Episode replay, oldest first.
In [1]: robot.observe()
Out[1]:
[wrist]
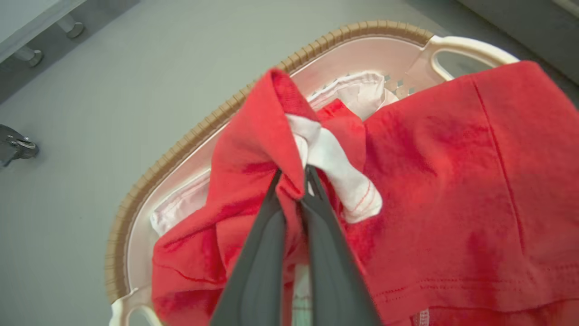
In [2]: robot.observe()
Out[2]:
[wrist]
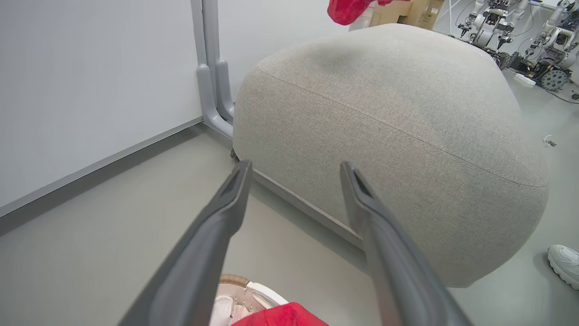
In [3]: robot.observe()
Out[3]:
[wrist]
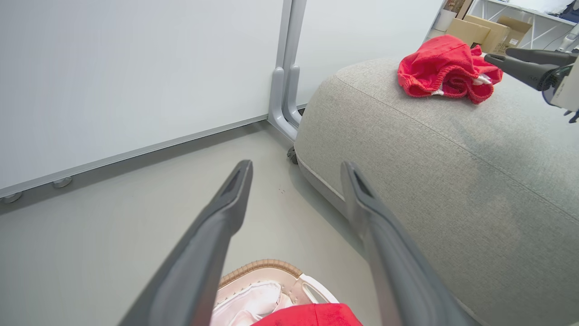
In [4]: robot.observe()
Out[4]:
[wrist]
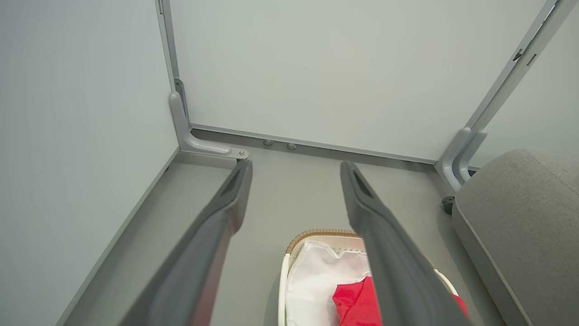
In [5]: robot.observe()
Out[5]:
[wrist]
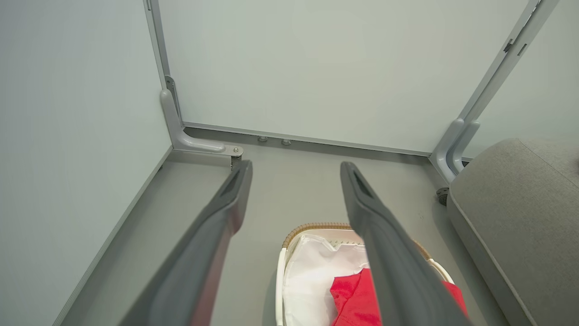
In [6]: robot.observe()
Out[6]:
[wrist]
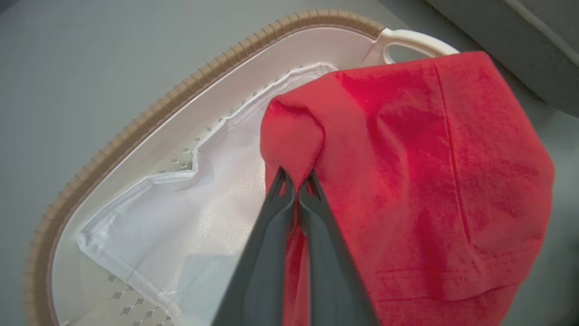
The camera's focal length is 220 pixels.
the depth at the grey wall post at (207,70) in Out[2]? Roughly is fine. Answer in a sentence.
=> From the lens, the grey wall post at (207,70) in Out[2] is about 61 cm away.
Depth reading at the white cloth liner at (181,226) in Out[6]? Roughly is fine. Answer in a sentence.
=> The white cloth liner at (181,226) in Out[6] appears at a camera distance of 20 cm.
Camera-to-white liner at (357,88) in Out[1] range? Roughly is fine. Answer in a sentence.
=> The camera is separated from the white liner at (357,88) in Out[1] by 22 cm.
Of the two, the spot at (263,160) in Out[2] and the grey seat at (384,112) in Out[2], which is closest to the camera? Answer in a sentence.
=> For the spot at (263,160) in Out[2] versus the grey seat at (384,112) in Out[2], closer to the camera is the grey seat at (384,112) in Out[2].
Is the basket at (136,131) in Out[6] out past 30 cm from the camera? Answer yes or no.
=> no
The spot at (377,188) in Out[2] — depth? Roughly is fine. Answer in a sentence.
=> The camera is separated from the spot at (377,188) in Out[2] by 34 cm.
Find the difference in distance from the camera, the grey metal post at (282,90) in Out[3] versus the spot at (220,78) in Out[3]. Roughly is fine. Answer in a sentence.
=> The front-to-back separation from the spot at (220,78) in Out[3] back to the grey metal post at (282,90) in Out[3] is 16 cm.
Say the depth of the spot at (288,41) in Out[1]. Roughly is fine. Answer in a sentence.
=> The spot at (288,41) in Out[1] sits 36 cm from the camera.
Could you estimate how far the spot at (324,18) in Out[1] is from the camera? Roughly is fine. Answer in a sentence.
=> From the look of it, the spot at (324,18) in Out[1] is 37 cm from the camera.
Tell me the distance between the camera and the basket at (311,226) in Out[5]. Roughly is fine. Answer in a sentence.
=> The z-distance from the camera to the basket at (311,226) in Out[5] is 43 cm.
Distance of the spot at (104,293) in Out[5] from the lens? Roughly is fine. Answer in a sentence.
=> The spot at (104,293) in Out[5] appears at a camera distance of 42 cm.
